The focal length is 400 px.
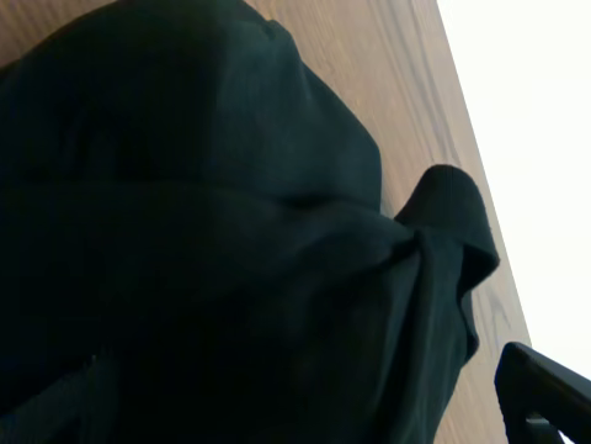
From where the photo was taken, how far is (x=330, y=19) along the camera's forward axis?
24.7cm

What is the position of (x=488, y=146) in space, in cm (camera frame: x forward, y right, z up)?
(44.9, 21.8, 8.6)

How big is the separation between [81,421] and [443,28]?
45.4 centimetres

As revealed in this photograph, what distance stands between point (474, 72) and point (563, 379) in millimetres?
421

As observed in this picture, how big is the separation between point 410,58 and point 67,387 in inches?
13.31

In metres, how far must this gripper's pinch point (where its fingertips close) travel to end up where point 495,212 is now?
0.450

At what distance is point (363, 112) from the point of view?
26.2 centimetres

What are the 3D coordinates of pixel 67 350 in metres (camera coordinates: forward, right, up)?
(0.095, -0.055, -0.031)

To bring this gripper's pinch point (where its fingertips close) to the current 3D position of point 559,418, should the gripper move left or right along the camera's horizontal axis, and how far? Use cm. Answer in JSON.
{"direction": "right", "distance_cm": 4.9}

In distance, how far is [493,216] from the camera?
1.520 feet

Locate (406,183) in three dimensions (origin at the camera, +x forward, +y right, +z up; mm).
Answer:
(297, 83, 29)

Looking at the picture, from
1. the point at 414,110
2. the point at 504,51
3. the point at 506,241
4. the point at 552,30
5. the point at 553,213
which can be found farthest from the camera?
the point at 506,241

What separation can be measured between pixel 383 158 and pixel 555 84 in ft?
0.807

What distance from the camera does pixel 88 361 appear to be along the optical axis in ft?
0.285

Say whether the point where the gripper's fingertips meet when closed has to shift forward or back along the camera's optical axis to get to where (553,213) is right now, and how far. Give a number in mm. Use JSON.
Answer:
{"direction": "forward", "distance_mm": 350}

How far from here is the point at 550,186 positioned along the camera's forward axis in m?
0.434

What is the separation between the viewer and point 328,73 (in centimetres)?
23.5

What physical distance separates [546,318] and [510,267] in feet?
0.285

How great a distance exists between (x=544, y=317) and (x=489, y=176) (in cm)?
20.4

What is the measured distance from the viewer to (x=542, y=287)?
49.2 cm

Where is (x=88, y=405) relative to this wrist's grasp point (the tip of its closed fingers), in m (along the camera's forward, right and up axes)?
(-0.012, -0.043, -0.004)

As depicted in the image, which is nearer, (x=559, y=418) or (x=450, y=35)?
(x=559, y=418)

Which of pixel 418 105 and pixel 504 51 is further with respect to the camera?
pixel 504 51

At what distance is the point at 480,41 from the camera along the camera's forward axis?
0.407 m

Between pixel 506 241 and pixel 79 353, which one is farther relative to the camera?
pixel 506 241

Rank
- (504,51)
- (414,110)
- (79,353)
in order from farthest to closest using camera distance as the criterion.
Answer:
1. (504,51)
2. (414,110)
3. (79,353)

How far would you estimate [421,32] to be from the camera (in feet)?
1.184
